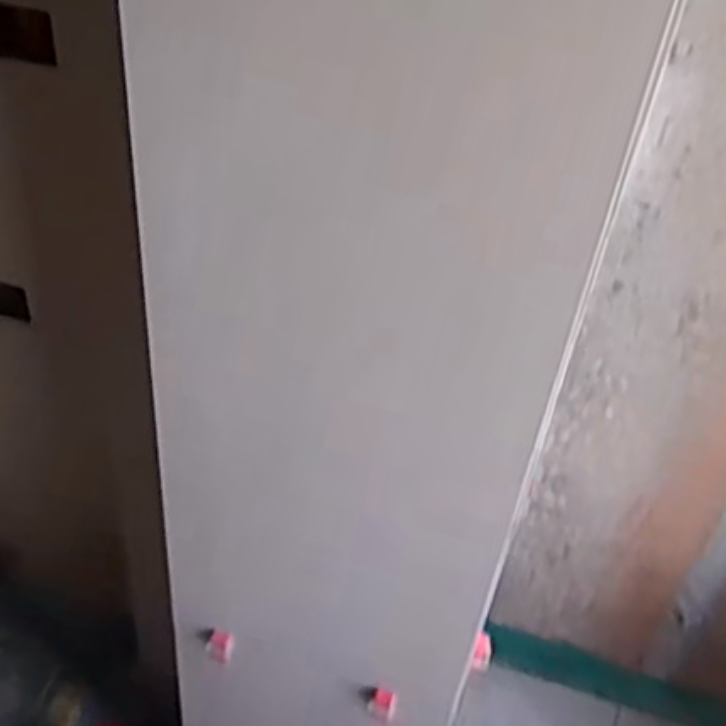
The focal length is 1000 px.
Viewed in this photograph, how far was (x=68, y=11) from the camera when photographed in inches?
49.24

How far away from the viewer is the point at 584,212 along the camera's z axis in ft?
2.149

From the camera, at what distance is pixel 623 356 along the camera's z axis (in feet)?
4.225

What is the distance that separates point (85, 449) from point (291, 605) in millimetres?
594

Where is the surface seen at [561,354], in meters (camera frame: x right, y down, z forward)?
(0.137, -0.006, 0.733)

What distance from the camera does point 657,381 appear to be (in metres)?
1.291

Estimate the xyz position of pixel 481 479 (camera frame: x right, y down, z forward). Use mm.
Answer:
(96, 97, 853)

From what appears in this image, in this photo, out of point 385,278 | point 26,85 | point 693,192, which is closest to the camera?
point 385,278

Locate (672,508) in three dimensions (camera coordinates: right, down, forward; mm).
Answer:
(417, 200, 1439)

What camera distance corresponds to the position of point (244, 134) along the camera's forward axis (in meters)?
0.711

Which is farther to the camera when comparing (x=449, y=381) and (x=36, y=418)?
(x=36, y=418)

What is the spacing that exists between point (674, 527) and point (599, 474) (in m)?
0.139

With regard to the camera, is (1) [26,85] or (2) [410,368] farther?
(1) [26,85]

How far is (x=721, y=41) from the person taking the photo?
101.7 centimetres

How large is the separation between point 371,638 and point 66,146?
29.77 inches

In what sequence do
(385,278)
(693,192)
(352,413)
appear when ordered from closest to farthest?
(385,278) < (352,413) < (693,192)

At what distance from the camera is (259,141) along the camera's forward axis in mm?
714

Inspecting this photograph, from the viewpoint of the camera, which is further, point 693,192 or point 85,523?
point 85,523

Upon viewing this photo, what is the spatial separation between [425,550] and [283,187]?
0.387 metres

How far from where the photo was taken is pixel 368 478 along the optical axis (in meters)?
0.914

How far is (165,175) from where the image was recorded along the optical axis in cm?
73.9

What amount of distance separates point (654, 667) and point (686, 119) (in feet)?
3.152

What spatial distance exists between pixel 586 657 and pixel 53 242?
43.45 inches
